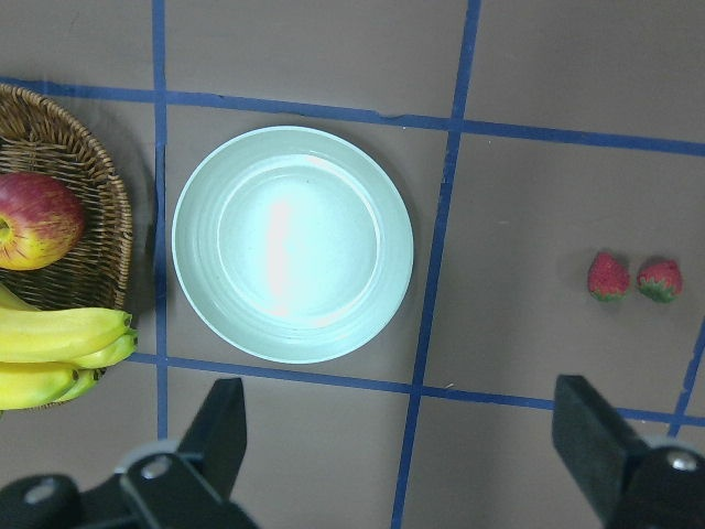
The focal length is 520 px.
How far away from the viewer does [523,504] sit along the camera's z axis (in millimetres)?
506

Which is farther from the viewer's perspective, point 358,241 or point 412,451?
point 412,451

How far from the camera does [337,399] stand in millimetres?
483

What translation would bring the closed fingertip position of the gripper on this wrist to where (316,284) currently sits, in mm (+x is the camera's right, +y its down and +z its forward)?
(-50, -20, 284)

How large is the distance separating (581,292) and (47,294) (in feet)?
1.539

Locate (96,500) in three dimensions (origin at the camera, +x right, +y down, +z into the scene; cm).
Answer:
(-5.0, 4.5, 9.8)

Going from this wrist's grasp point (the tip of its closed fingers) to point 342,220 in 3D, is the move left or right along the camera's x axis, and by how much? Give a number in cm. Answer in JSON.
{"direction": "left", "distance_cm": 2.7}

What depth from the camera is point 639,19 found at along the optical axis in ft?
1.239

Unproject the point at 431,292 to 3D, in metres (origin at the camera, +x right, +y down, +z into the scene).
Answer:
(0.061, 0.026, 0.448)

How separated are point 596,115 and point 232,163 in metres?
0.286

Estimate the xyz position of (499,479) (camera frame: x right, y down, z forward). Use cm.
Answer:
(13.4, 21.0, 49.9)

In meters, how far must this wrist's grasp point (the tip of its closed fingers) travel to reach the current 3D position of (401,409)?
0.339

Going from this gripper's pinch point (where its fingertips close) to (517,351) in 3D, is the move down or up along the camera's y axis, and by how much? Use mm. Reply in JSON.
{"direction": "down", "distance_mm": 40}

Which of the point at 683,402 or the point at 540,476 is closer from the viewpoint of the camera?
the point at 683,402

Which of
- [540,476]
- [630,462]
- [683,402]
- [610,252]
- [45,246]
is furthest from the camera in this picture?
[540,476]

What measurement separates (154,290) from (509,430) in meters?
0.350

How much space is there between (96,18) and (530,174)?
1.190 feet

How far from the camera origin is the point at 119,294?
423mm

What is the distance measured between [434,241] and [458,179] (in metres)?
0.056

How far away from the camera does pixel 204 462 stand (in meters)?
0.109

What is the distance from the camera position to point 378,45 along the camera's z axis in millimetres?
393

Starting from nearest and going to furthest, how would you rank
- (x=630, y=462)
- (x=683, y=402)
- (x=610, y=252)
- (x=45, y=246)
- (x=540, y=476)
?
(x=630, y=462), (x=45, y=246), (x=610, y=252), (x=683, y=402), (x=540, y=476)

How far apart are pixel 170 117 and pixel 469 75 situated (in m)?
0.241

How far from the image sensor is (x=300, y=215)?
42.8cm

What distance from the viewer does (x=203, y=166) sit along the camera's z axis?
402 mm

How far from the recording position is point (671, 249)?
0.426 m

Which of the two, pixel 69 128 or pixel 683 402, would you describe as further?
pixel 683 402
